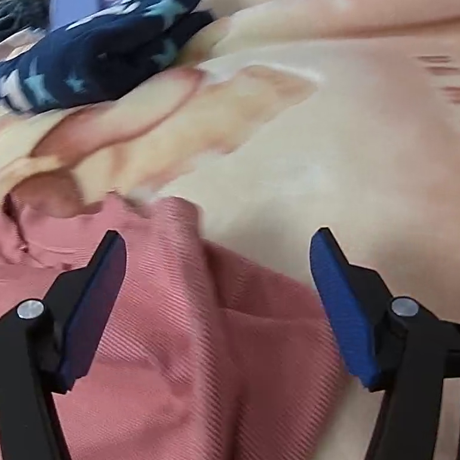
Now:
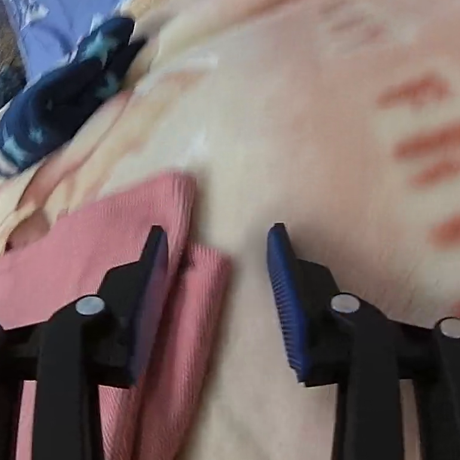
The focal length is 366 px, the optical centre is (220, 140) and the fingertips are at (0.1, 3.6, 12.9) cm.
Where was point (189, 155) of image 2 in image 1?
[303, 183]
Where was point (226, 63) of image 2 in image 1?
[333, 83]
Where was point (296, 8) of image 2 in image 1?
[393, 46]
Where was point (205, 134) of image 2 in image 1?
[321, 161]
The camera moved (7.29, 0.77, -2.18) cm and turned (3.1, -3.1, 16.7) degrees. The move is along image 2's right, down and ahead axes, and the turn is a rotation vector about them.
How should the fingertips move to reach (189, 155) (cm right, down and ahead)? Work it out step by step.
In image 1: (303, 183)
Lens distortion: small
With the camera's turn undone = (303, 183) rotated by (-3.1, 3.1, -16.7) degrees = (336, 175)
Disparity in x = 336 − 189 = 147 px
Pixels from centre = 336 − 220 = 116 px
Depth = (focal length × move right − pixels from centre × move ahead) / disparity = (366 × 7.29 − 116 × (-2.18)) / 147 = (2668.14 − (-252.88)) / 147 = 2921.02 / 147 = 19.9 cm
Right of the camera = (x − centre x) × depth / focal length = (189 − 220) × 19.9 / 366 = -1.7 cm
Down from the camera = (y − centre y) × depth / focal length = (155 − 140) × 19.9 / 366 = 0.8 cm
Offset = (right, down, depth) − fingertips = (-1.7, 0.8, 19.9) − (0.1, 3.6, 12.9) = (-1.8, -2.8, 7.0) cm
Between the fingers? no
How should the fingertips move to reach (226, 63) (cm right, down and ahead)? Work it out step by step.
In image 1: (333, 83)
Lens distortion: small
With the camera's turn undone = (333, 83) rotated by (-3.1, 3.1, -16.7) degrees = (335, 69)
Disparity in x = 335 − 226 = 109 px
Pixels from centre = 335 − 220 = 115 px
Depth = (focal length × move right − pixels from centre × move ahead) / disparity = (366 × 7.29 − 115 × (-2.18)) / 109 = (2668.14 − (-250.7)) / 109 = 2918.84 / 109 = 26.8 cm
Right of the camera = (x − centre x) × depth / focal length = (226 − 220) × 26.8 / 366 = 0.4 cm
Down from the camera = (y − centre y) × depth / focal length = (63 − 140) × 26.8 / 366 = -5.6 cm
Offset = (right, down, depth) − fingertips = (0.4, -5.6, 26.8) − (0.1, 3.6, 12.9) = (0.3, -9.2, 13.9) cm
Between the fingers? no
